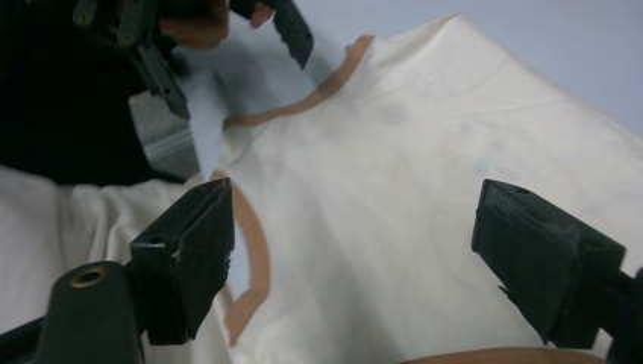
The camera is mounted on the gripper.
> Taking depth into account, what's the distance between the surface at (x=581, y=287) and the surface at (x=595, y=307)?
0.006 meters.
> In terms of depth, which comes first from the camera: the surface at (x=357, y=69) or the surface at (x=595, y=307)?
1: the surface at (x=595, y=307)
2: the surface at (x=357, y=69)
1
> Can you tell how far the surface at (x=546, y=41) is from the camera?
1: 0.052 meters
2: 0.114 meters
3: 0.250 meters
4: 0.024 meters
3
